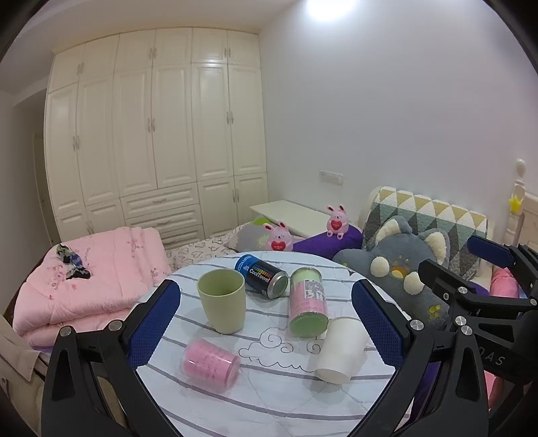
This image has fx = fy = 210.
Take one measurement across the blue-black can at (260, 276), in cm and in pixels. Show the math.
True span ≈ 6.4 cm
Edge pixels: (254, 290), (267, 263)
Span in the image = √((267 − 254)² + (290 − 263)²) = 30 px
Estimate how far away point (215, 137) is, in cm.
191.4
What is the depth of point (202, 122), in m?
1.80
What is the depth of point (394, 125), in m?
0.93
